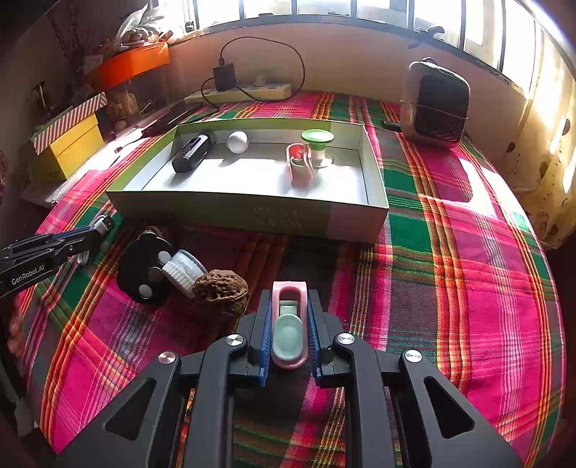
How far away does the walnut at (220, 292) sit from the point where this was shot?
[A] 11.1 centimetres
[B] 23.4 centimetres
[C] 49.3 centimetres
A
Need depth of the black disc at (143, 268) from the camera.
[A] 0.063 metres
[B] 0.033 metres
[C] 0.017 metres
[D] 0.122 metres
D
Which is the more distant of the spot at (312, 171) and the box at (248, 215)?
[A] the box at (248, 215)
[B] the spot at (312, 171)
B
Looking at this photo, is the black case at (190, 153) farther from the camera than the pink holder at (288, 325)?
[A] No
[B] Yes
B
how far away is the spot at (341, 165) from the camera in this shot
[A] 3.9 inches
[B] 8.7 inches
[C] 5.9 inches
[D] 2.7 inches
B
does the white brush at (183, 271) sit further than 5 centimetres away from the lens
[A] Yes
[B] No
A
